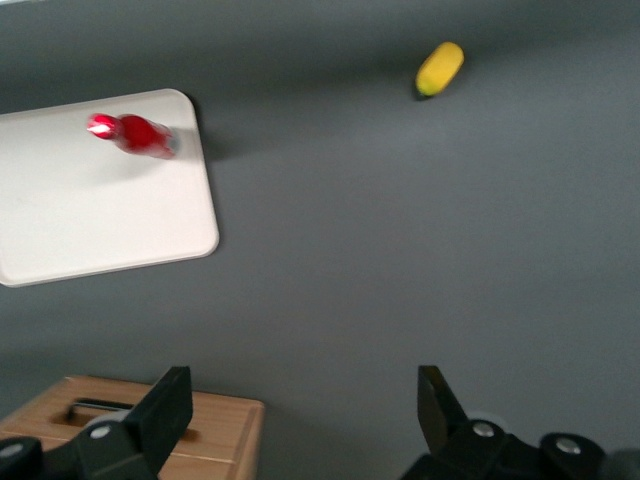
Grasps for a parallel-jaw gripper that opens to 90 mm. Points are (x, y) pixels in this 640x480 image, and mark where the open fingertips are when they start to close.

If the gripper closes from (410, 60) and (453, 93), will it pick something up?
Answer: Yes

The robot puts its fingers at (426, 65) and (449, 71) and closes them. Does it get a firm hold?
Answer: No

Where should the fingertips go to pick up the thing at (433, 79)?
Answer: [[419, 58], [453, 84]]

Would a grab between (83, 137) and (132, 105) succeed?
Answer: Yes

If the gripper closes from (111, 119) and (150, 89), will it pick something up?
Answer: No

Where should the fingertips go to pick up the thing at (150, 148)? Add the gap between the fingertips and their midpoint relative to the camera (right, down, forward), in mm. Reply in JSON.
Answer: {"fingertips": [[88, 136], [129, 108]], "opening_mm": 59, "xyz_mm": [-253, -139, 448]}

